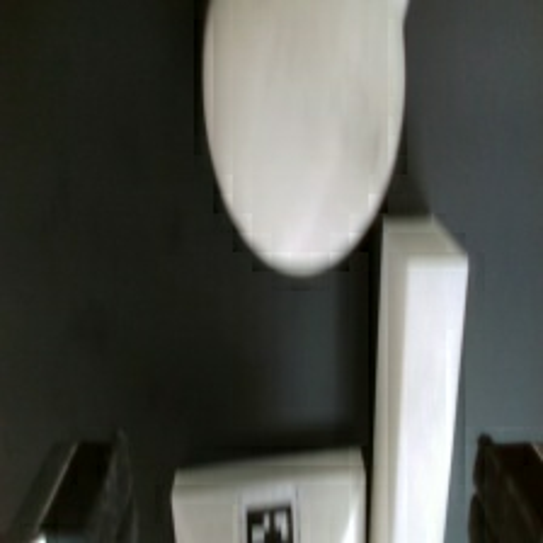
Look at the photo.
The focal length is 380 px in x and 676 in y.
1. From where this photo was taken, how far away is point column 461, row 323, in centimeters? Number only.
13.4
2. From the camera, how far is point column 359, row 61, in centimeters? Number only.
9.3
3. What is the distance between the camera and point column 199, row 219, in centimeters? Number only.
15.6
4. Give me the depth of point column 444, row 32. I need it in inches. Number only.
5.7
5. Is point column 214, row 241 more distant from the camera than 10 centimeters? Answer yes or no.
yes
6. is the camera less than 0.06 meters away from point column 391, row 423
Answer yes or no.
no
